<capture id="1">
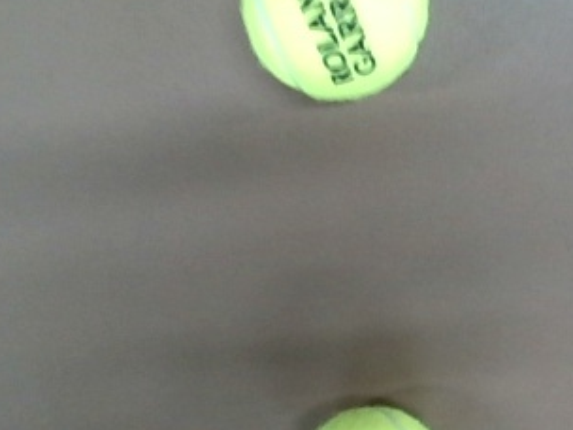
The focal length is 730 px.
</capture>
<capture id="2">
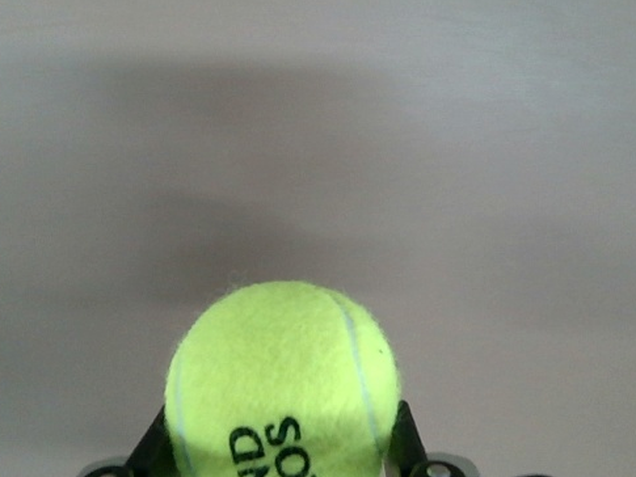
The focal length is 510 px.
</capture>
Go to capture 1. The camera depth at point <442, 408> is 33.9 centimeters.
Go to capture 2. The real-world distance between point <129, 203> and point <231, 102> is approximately 8.2 centimeters.
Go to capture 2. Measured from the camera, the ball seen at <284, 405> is 11.5 centimeters away.
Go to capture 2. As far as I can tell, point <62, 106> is 27.1 centimeters from the camera.
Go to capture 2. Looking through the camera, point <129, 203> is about 28.6 centimeters away.
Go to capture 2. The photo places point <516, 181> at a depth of 27.3 centimeters.
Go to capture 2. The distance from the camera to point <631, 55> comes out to 25.1 centimeters.
